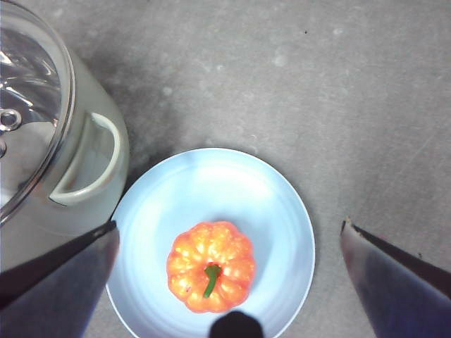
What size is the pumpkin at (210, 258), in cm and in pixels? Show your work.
Actual size ≈ 7.3 cm
Opposite edges: (208, 222), (213, 311)
Size in pixels = √((213 − 208)² + (311 − 222)²) = 89 px
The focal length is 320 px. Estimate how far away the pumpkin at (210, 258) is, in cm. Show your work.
Depth = focal length × actual size ÷ size in pixels = 320 × 7.3 ÷ 89 = 26.2 cm
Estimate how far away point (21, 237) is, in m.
0.223
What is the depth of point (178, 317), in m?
0.303
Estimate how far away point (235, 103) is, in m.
0.384
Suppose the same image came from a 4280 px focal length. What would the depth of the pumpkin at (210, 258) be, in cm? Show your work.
Depth = focal length × actual size ÷ size in pixels = 4280 × 7.3 ÷ 89 = 351.1 cm
